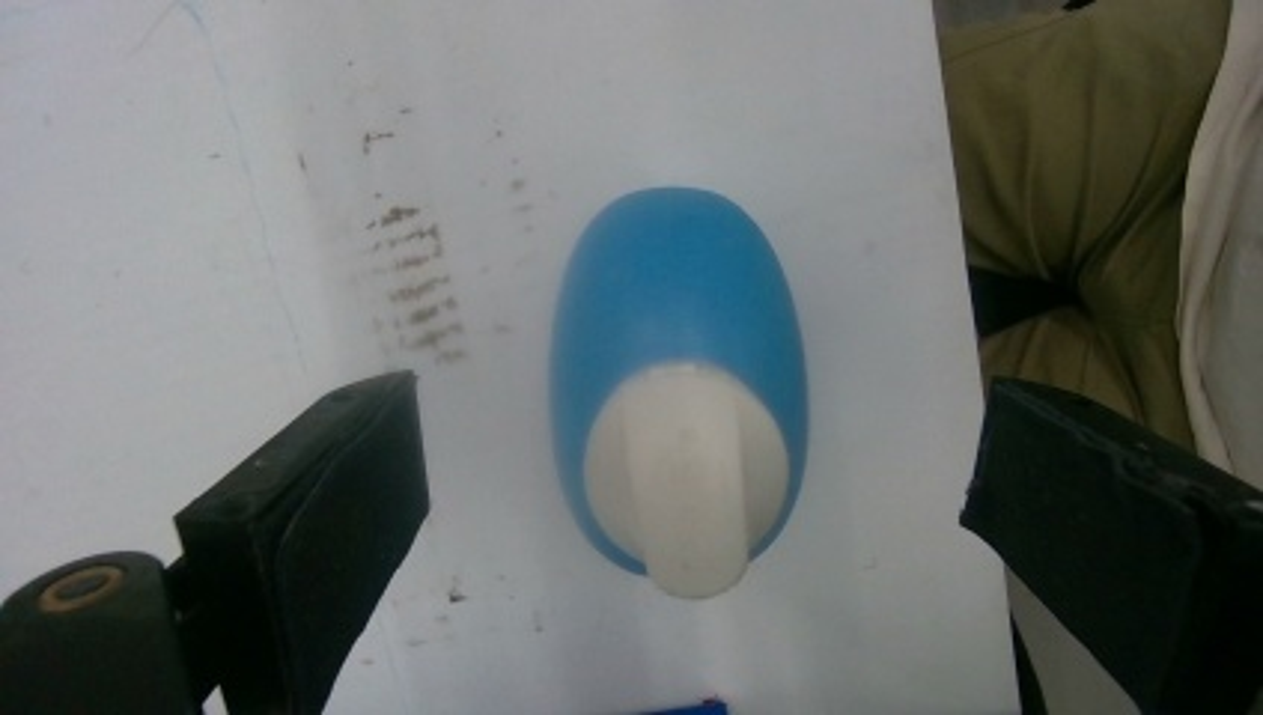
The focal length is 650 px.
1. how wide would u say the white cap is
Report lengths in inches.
Approx. 1.2 inches
